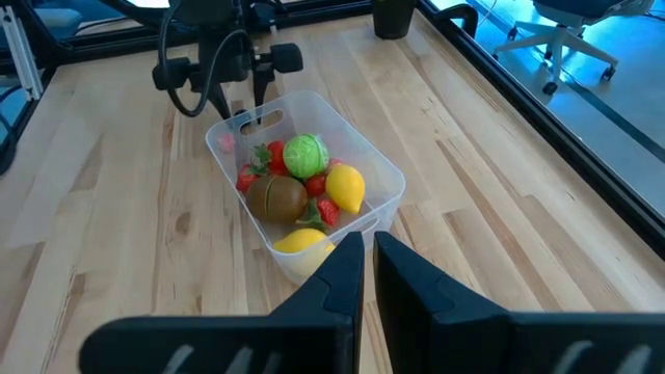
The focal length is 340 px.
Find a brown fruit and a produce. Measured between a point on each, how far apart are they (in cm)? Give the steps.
Brown fruit: at (275, 193), depth ≈ 35.4 cm
Produce: at (306, 151), depth ≈ 37.0 cm
Difference in the image plane ≈ 5.5 cm
Depth difference = 37.0 - 35.4 = 1.6 cm
Distance = √(difference in the image plane² + depth difference²) = √(5.5² + 1.6²) = 5.7 cm
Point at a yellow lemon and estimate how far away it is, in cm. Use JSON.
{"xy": [306, 237], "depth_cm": 29.8}
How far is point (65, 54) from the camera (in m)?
0.630
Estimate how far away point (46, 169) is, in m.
0.458
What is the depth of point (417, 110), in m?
0.504
